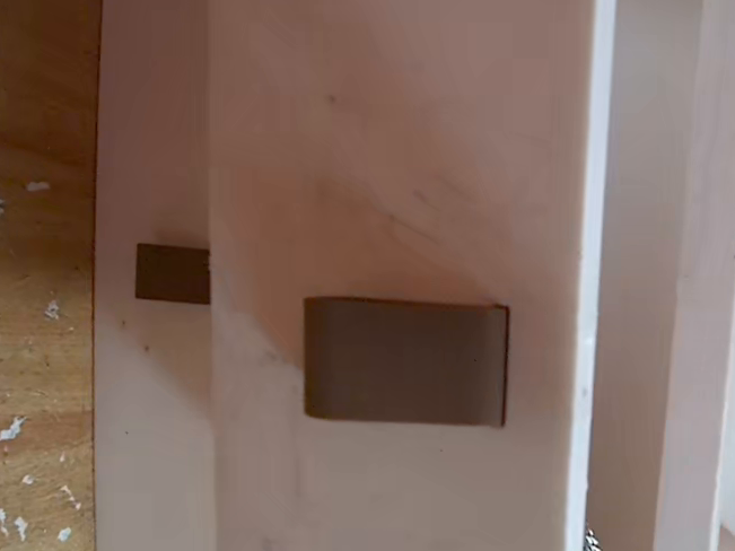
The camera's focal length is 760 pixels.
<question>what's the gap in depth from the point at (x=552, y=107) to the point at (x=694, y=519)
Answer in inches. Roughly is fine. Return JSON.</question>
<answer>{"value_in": 4}</answer>
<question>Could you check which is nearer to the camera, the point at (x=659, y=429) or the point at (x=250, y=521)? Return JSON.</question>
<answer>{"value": "point at (x=250, y=521)"}</answer>
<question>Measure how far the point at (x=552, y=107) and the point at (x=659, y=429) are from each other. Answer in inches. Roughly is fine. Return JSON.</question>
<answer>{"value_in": 5}</answer>
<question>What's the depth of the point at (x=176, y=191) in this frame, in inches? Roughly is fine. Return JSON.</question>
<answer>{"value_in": 12}</answer>
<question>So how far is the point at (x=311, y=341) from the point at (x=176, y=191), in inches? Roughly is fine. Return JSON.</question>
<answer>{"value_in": 7}</answer>
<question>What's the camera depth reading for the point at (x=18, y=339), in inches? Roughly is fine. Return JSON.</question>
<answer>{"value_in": 12}</answer>
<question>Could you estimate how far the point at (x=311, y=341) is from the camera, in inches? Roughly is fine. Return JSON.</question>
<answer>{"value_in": 6}</answer>
